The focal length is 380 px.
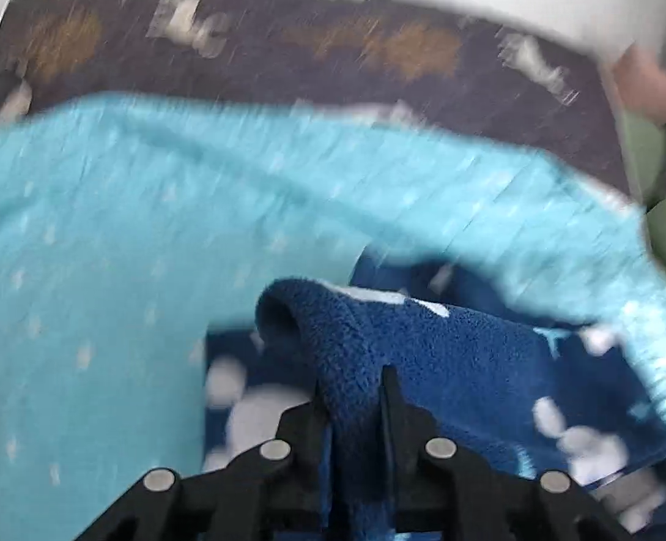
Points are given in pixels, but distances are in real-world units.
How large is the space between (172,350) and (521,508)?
0.955 ft

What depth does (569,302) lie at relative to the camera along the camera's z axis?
0.415m

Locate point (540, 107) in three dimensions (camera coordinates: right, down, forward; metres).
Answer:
(0.538, -0.438, 0.815)

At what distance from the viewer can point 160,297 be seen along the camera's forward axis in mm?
347

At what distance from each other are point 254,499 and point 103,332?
326 millimetres

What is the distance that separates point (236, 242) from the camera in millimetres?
508

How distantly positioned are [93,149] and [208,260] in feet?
1.450

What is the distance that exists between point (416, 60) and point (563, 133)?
0.431 metres

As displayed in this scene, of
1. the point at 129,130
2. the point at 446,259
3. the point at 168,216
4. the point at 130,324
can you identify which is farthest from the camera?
the point at 129,130

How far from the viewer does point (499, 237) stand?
25.52 inches

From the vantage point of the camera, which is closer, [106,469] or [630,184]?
[106,469]

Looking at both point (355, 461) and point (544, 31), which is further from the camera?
point (544, 31)

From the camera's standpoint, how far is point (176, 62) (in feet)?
2.385

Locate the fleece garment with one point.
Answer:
(433, 362)

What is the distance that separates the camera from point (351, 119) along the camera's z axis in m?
0.684

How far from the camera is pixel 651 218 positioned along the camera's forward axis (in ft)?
2.853

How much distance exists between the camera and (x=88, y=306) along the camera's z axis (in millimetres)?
340

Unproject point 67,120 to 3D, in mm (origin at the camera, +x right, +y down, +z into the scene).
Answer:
(-594, -335, 630)
